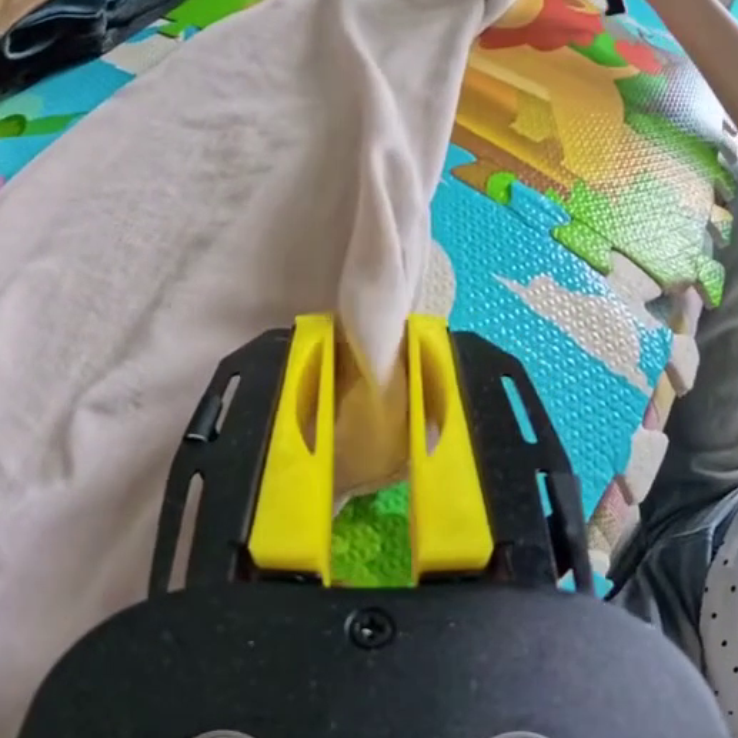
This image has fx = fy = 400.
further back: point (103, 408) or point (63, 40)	point (63, 40)
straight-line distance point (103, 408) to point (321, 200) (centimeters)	18
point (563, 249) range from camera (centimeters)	24
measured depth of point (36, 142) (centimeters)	27
